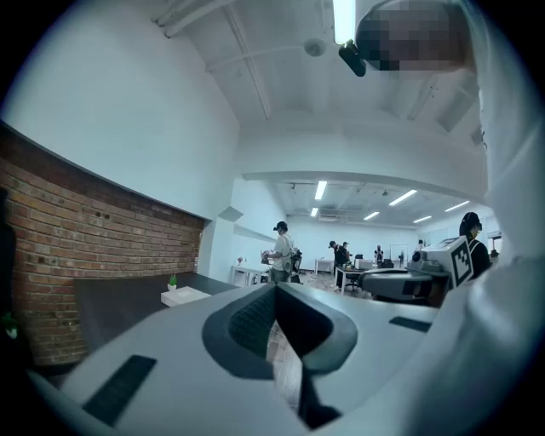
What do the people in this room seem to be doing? working with handheld devices at tables
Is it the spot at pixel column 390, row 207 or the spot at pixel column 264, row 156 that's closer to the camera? spot at pixel column 264, row 156
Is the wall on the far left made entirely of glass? No, it is brick below and plain white above.
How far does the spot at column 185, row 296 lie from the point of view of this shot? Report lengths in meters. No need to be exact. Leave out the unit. 0.6
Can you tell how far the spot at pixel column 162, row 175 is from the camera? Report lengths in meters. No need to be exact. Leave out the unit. 0.8
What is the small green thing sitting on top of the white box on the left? a small potted plant
